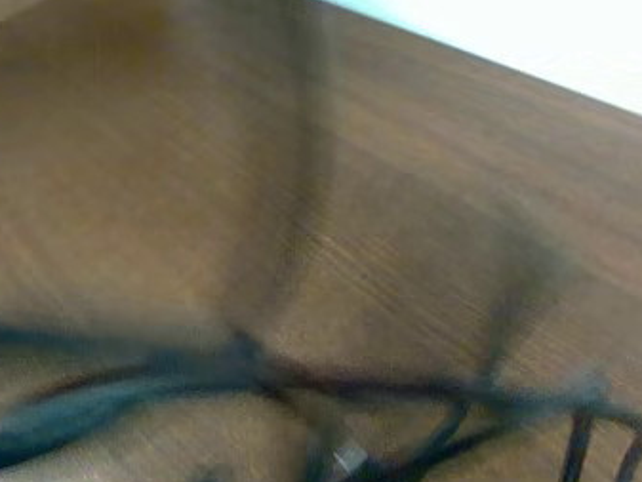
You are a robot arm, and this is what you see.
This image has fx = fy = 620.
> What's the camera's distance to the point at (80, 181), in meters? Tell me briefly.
Depth: 0.509 m.
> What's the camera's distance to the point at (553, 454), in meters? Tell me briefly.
Depth: 0.299 m.
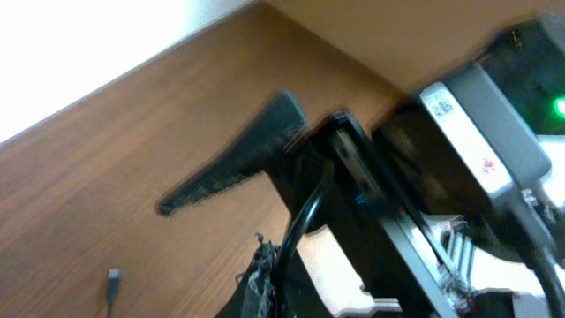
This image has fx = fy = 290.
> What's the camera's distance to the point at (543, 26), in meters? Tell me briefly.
Depth: 0.123 m.
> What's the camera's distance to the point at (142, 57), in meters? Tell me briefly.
Depth: 0.610 m.
